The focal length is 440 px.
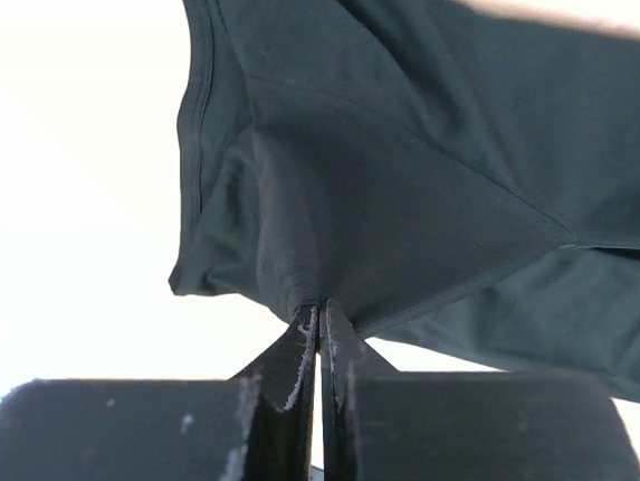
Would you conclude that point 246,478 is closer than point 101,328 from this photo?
Yes

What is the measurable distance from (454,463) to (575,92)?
24.6 cm

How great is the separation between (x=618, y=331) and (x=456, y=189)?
0.16 metres

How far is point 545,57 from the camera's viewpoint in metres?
0.22

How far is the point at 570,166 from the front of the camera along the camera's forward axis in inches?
9.28

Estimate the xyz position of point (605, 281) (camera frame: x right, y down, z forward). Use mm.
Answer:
(180, 26, 269)

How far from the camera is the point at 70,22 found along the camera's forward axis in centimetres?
25.4

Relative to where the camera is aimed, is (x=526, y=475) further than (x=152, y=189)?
No

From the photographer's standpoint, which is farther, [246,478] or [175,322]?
[175,322]

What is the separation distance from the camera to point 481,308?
0.946 feet

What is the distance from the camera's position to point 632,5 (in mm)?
202

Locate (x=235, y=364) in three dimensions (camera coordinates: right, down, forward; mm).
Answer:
(-71, 104, 369)

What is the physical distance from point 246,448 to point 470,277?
22.3cm

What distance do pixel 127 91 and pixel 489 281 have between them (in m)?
0.24

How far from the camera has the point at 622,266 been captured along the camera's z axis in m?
0.26

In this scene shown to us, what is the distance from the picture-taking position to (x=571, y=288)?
27.6cm

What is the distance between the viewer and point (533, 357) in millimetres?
297

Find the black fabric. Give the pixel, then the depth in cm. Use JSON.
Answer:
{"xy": [421, 182], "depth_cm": 24.1}
